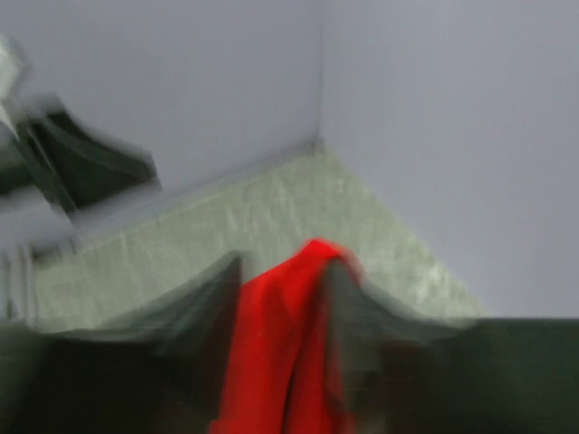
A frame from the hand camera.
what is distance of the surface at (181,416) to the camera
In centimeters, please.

About 7.3 centimeters

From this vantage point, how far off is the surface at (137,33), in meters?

About 0.585 meters

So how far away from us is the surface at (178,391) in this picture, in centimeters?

About 6.7 centimeters

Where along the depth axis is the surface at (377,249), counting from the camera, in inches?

About 29.1 inches

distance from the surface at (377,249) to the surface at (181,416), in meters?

About 0.695 meters

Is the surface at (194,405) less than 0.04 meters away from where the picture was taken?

No

